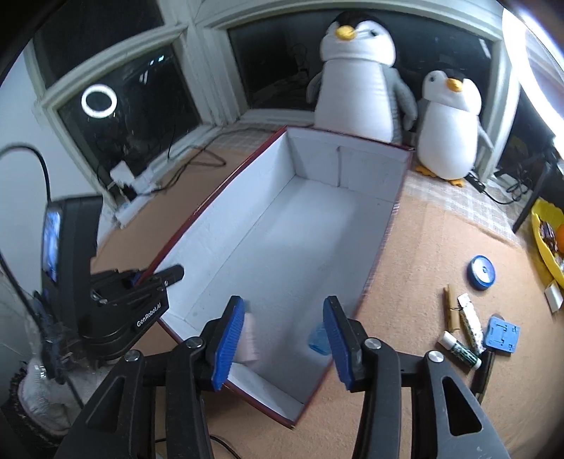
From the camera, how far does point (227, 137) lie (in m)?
0.535

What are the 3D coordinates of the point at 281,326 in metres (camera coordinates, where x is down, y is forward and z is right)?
(0.092, 0.236, -0.001)

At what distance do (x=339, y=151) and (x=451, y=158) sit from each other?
0.207 meters

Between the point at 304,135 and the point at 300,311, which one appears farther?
the point at 304,135

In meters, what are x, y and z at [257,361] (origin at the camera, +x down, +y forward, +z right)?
(0.129, 0.215, -0.028)

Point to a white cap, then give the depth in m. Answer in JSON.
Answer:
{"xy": [448, 339], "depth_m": 0.172}

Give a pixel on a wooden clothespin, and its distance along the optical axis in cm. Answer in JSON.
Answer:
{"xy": [451, 308], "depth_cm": 19.2}

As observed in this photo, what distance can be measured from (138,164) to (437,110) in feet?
2.025

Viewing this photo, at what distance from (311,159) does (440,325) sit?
303 mm

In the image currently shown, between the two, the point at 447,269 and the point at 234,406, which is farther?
the point at 447,269

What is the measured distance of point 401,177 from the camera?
26.1 centimetres

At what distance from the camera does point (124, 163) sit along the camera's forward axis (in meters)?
0.377

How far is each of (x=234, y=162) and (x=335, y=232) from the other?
285mm

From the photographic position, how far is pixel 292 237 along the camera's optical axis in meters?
0.302

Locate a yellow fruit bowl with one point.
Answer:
(545, 240)

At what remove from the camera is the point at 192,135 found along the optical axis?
556 mm

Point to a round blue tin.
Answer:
(482,273)

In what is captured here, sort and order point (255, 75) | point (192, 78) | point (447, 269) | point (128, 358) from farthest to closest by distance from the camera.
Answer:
point (255, 75) > point (192, 78) > point (447, 269) > point (128, 358)

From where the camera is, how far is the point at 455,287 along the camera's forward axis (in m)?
0.214

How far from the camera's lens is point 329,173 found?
0.331 meters

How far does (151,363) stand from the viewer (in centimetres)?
6.5

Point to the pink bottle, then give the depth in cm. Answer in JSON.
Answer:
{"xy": [249, 338], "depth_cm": 23.1}

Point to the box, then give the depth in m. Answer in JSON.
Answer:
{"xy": [317, 159], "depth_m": 0.321}
